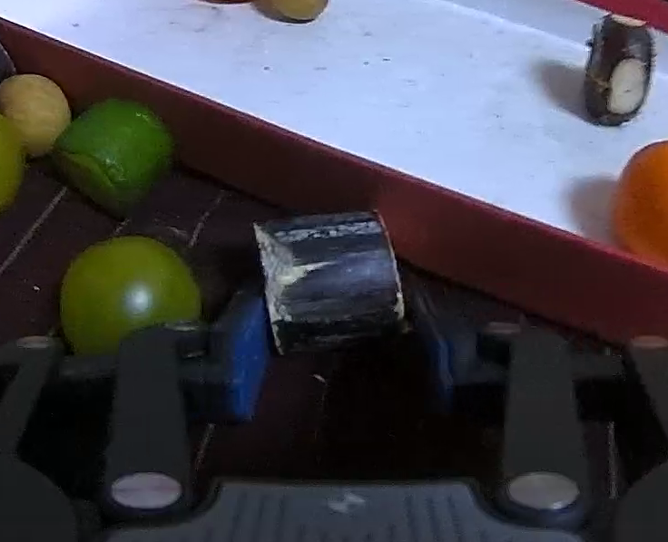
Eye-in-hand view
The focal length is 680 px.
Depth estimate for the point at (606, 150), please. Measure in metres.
Approx. 0.233 m
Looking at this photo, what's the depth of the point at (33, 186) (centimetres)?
Approx. 19.7 cm
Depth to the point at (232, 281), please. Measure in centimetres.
Approx. 18.0 cm
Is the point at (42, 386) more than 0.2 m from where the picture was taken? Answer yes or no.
No
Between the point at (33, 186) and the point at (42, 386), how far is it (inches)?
Approx. 5.4 in
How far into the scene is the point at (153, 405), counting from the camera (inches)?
Approx. 3.1 in
